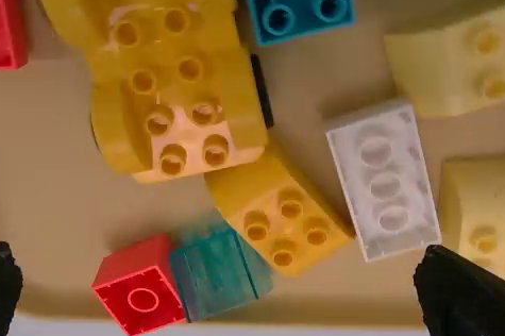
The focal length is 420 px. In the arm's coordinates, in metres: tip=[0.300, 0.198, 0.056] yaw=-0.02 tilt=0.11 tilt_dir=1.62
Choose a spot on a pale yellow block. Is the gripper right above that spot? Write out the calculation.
Pale yellow block: pixel (473, 59)
Where the gripper would land: (217, 159)
Gap right in the picture ≈ 0.084 m
Gap up in the picture ≈ 0.036 m
Picture right, in the arm's axes = (cos(yaw), sin(yaw)) = (cos(-0.02), sin(-0.02)) = (1.000, -0.020)
Picture up, in the arm's axes = (-sin(yaw), cos(yaw)) = (0.020, 1.000)
Move = gap right × picture right + gap up × picture up = 0.084 × (1.000, -0.020) + 0.036 × (0.020, 1.000) = (0.085, 0.034) m
Target = tip + move = (0.300, 0.198) + (0.085, 0.034) = (0.385, 0.232) m
Length of the move = √(0.085² + 0.034²) = 0.092 m
Lined up (within 0.02 m)? 0.092 ≥ 0.02, so no
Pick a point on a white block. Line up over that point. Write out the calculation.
White block: pixel (373, 141)
Where the gripper would land: (217, 159)
Gap right in the picture ≈ 0.059 m
Gap up in the picture ≈ 0.002 m
Picture right, in the arm's axes = (cos(yaw), sin(yaw)) = (cos(-0.02), sin(-0.02)) = (1.000, -0.020)
Picture up, in the arm's axes = (-sin(yaw), cos(yaw)) = (0.020, 1.000)
Move = gap right × picture right + gap up × picture up = 0.059 × (1.000, -0.020) + 0.002 × (0.020, 1.000) = (0.059, 0.001) m
Target = tip + move = (0.300, 0.198) + (0.059, 0.001) = (0.359, 0.199) m
Length of the move = √(0.059² + 0.001²) = 0.059 m
Lined up before moving (within 0.02 m)? 0.059 ≥ 0.02, so no
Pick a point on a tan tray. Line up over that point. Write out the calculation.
Tan tray: pixel (31, 184)
Where the gripper would land: (217, 159)
Gap right in the picture ≈ -0.082 m
Gap up in the picture ≈ -0.025 m
Picture right, in the arm's axes = (cos(yaw), sin(yaw)) = (cos(-0.02), sin(-0.02)) = (1.000, -0.020)
Picture up, in the arm's axes = (-sin(yaw), cos(yaw)) = (0.020, 1.000)
Move = gap right × picture right + gap up × picture up = -0.082 × (1.000, -0.020) + (-0.025) × (0.020, 1.000) = (-0.083, -0.023) m
Target = tip + move = (0.300, 0.198) + (-0.083, -0.023) = (0.217, 0.175) m
Length of the move = √((-0.083)² + (-0.023)²) = 0.086 m
Lined up before moving (within 0.02 m)? 0.086 ≥ 0.02, so no
